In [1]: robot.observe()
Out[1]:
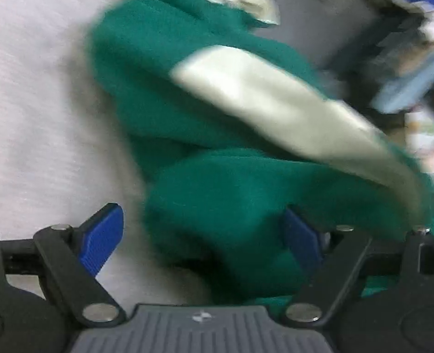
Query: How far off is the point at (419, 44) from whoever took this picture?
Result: 1.4 m
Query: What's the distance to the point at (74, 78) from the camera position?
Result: 0.3 m
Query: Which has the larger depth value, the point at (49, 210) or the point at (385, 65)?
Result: the point at (385, 65)
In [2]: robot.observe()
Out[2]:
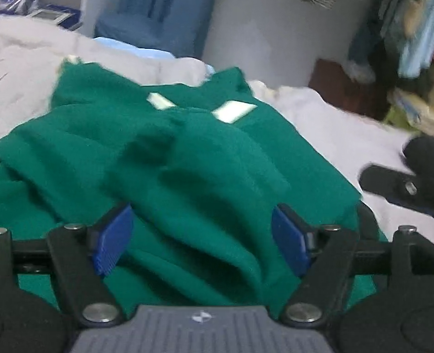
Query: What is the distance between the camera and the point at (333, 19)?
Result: 2.3 m
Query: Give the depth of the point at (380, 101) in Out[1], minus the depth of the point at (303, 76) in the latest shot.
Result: -0.9 m
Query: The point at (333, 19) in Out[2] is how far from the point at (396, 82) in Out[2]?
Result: 0.7 m
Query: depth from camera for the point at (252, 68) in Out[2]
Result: 2.5 m
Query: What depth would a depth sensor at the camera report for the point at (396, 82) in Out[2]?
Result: 1.9 m
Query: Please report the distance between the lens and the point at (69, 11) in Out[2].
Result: 1.3 m
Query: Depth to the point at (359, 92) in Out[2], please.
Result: 2.0 m
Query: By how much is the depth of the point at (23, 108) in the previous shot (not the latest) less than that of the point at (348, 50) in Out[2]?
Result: 2.2 m
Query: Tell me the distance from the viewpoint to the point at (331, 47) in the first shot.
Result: 2.4 m
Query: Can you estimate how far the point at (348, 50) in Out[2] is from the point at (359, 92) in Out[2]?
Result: 0.7 m
